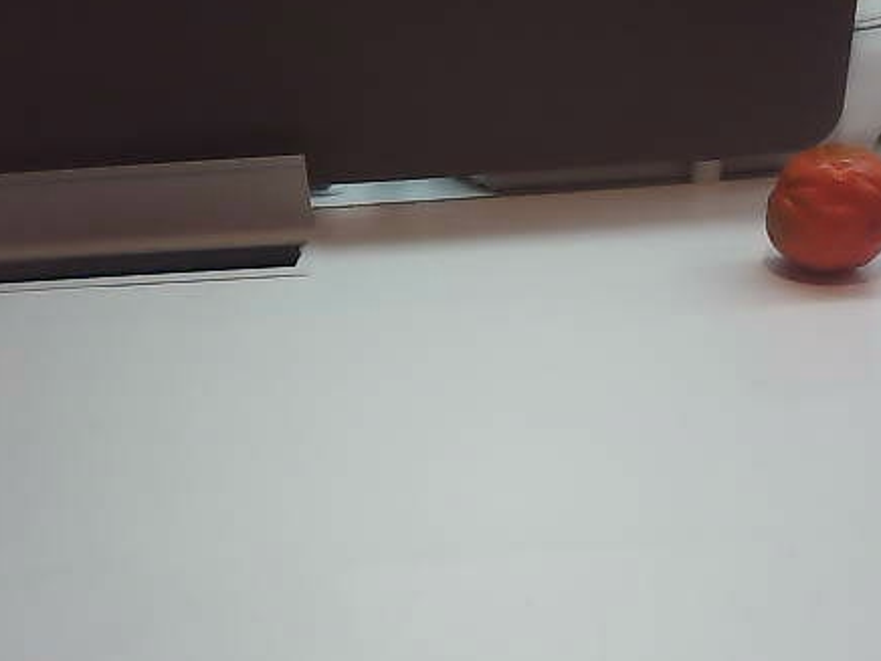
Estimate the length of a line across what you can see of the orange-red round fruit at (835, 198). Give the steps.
Physical size ≈ 7.3 cm
Opposite edges: (828, 271), (841, 146)
Apparent size = √((841 − 828)² + (271 − 146)²) = 126 px
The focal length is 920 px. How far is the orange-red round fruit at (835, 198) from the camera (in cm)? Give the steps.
Distance = focal length × physical size ÷ apparent size = 920 × 7.3 ÷ 126 = 53.3 cm
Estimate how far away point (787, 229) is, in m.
0.565
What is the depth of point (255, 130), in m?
0.722
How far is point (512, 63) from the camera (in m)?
0.698
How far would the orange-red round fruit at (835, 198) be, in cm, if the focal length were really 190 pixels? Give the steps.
Distance = focal length × physical size ÷ apparent size = 190 × 7.3 ÷ 126 = 11.0 cm
